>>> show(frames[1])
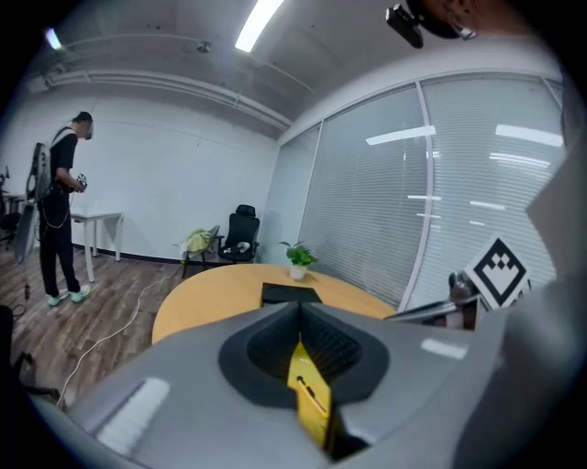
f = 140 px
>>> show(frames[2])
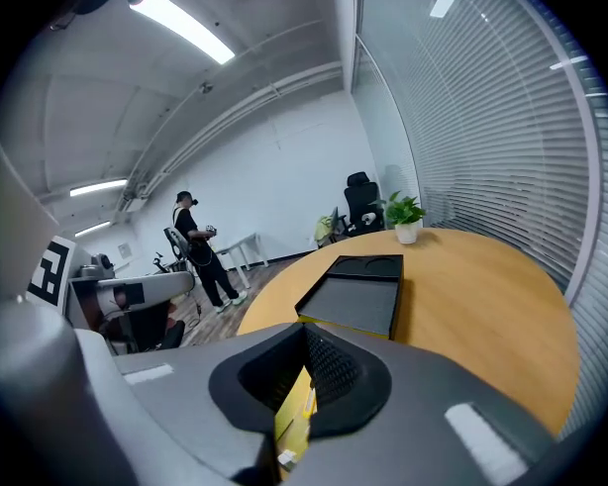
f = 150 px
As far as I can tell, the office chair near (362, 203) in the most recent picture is 211.2 centimetres from the camera.
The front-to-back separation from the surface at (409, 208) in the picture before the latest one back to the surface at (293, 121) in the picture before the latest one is 131.9 centimetres.
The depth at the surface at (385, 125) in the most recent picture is 108.3 centimetres.
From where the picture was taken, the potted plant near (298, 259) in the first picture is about 77.9 centimetres away.
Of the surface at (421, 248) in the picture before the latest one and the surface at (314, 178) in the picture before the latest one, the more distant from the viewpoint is the surface at (314, 178) in the picture before the latest one.
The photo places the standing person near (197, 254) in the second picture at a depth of 158.4 centimetres.
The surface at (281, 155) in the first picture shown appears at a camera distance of 216.8 centimetres.
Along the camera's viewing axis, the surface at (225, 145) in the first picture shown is 194.4 centimetres out.
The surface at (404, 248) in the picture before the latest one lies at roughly 66.8 centimetres from the camera.
